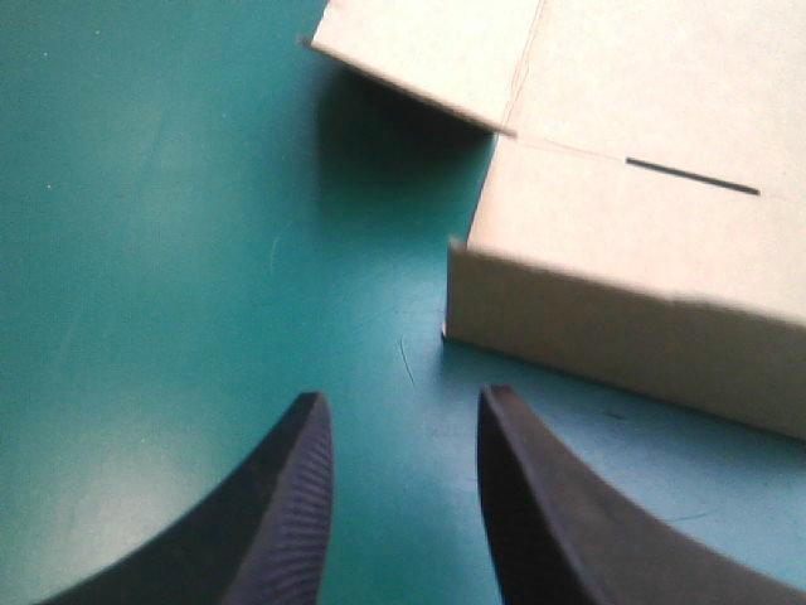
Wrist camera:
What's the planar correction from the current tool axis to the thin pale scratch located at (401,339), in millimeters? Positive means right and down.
1, 46
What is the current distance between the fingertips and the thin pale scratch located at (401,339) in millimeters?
139
